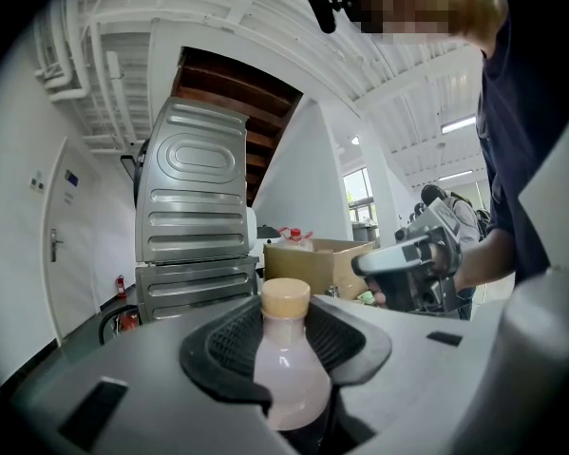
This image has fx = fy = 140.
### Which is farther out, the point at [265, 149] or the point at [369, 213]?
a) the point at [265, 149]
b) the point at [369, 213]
b) the point at [369, 213]

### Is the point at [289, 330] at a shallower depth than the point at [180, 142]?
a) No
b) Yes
b) Yes

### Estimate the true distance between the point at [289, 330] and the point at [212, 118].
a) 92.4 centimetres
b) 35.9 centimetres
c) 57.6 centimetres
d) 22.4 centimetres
a) 92.4 centimetres

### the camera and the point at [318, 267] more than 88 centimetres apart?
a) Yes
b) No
b) No

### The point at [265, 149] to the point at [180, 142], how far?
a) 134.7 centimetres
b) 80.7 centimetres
a) 134.7 centimetres

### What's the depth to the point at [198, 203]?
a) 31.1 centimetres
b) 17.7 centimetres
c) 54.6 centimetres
c) 54.6 centimetres

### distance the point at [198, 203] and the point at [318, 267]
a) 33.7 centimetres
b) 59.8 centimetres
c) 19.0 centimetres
b) 59.8 centimetres

